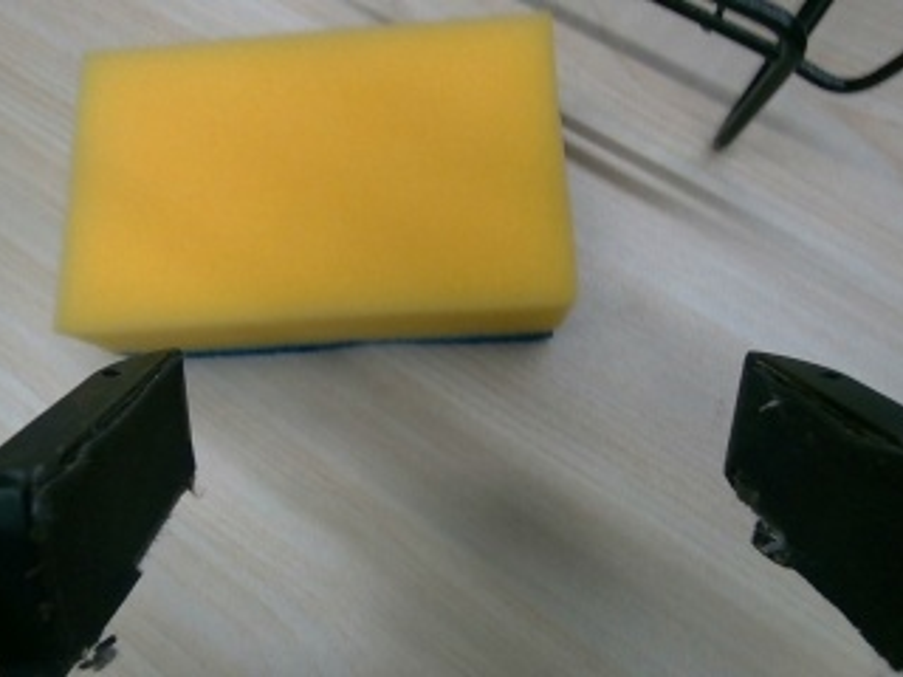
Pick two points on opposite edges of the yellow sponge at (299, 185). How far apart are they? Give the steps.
Actual size ≈ 10.7 cm
Endpoints: (71, 197), (561, 173)
Apparent size = √((561 − 71)² + (197 − 173)²) = 491 px
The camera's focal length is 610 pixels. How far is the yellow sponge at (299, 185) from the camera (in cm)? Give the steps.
Distance = focal length × actual size / apparent size = 610 × 10.7 / 491 = 13.3 cm
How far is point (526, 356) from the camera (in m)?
0.154
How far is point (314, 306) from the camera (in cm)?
12.6
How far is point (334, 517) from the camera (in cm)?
14.9
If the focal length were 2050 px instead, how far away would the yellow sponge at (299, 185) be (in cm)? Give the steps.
Distance = focal length × actual size / apparent size = 2050 × 10.7 / 491 = 44.7 cm
